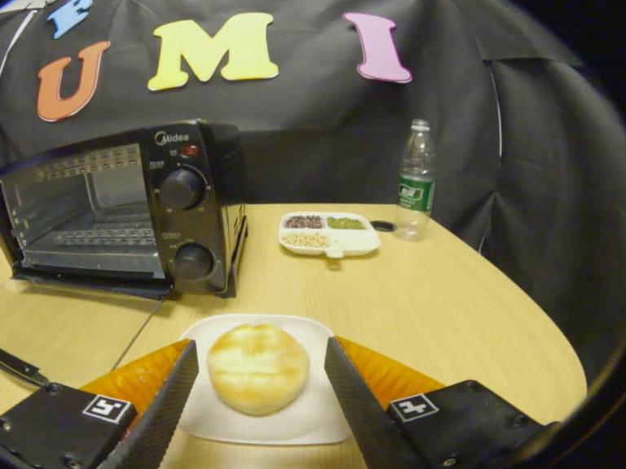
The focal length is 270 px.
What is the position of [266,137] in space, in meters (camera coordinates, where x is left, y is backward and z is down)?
(0.104, -0.598, -0.274)

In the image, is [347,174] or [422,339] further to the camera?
[347,174]

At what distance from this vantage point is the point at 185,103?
0.519m

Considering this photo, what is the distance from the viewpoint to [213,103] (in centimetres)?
53.7

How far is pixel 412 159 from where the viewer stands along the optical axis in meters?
0.386

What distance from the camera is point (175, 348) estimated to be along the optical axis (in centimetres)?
11.9

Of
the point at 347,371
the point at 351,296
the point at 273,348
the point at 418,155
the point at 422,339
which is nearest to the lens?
the point at 347,371

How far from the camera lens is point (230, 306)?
261mm

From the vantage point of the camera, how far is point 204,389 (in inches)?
5.66

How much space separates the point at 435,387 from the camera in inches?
3.43

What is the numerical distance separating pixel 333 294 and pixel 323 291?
0.013m

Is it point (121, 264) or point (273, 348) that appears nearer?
point (273, 348)

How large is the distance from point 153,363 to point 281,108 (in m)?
0.642

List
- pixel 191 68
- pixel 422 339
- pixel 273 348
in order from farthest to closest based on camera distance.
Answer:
1. pixel 191 68
2. pixel 422 339
3. pixel 273 348

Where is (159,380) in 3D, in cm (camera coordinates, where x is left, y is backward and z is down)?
(6.4, -8.3, 7.5)

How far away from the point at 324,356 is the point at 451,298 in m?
0.187

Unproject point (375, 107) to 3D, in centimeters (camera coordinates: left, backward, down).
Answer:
(-18.1, -60.0, -37.3)

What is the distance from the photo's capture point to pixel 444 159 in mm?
677

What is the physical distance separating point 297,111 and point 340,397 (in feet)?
2.124

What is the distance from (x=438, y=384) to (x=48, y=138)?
98.9 centimetres

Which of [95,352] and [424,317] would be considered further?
[424,317]

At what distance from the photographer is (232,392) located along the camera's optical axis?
0.396 feet

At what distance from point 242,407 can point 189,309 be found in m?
0.160
